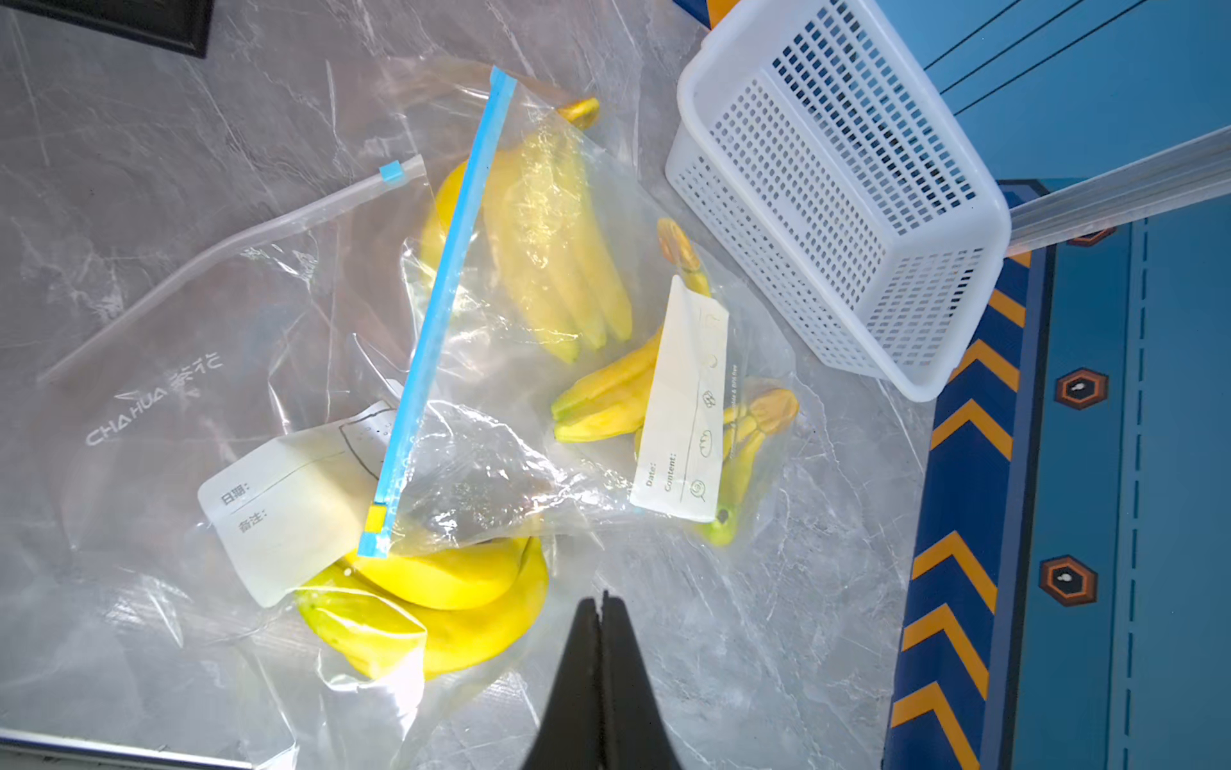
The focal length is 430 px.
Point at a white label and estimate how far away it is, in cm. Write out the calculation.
Pixel: (677, 477)
Endpoints: (671, 515), (713, 299)
Size in pixels = √((713 − 671)² + (515 − 299)²) = 220 px
Real size ≈ 13.9 cm
Depth = focal length × real size / size in pixels = 430 × 13.9 / 220 = 27.2 cm
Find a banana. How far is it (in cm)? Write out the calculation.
Pixel: (455, 579)
Endpoints: (434, 553), (439, 609)
Size in pixels = √((439 − 434)² + (609 − 553)²) = 56 px
Real size ≈ 3.2 cm
Depth = focal length × real size / size in pixels = 430 × 3.2 / 56 = 24.6 cm
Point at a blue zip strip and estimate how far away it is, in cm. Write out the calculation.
Pixel: (374, 543)
Endpoints: (371, 557), (503, 72)
Size in pixels = √((503 − 371)² + (557 − 72)²) = 503 px
Real size ≈ 26.7 cm
Depth = focal length × real size / size in pixels = 430 × 26.7 / 503 = 22.8 cm
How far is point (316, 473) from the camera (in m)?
0.240
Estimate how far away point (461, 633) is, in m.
0.258
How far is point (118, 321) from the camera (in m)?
0.276
